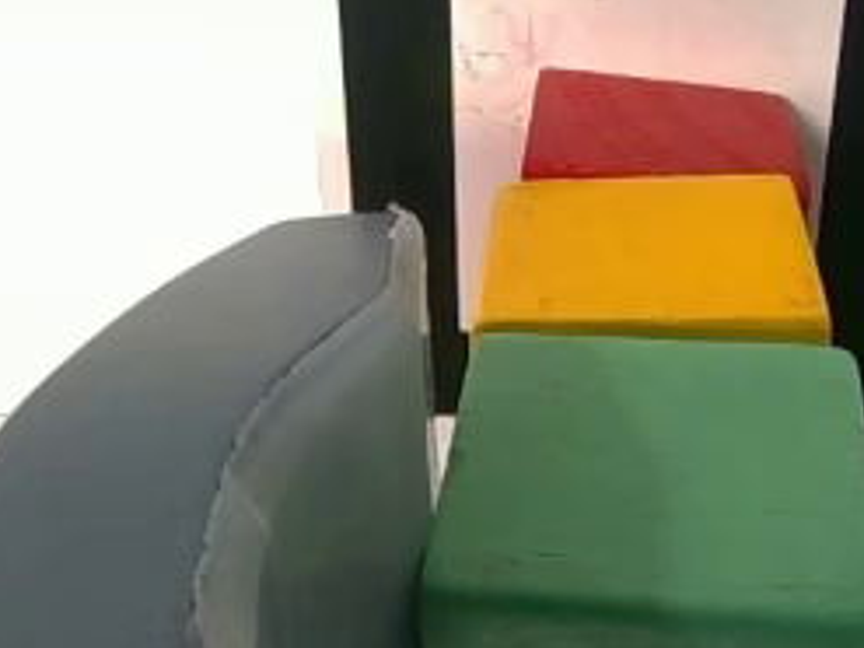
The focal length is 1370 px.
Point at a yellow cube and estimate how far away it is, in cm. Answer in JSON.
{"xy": [648, 253], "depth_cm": 16.9}
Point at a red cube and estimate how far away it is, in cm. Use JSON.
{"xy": [603, 124], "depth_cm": 20.5}
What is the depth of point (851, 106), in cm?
21.8
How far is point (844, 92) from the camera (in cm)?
21.7
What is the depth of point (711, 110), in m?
0.212
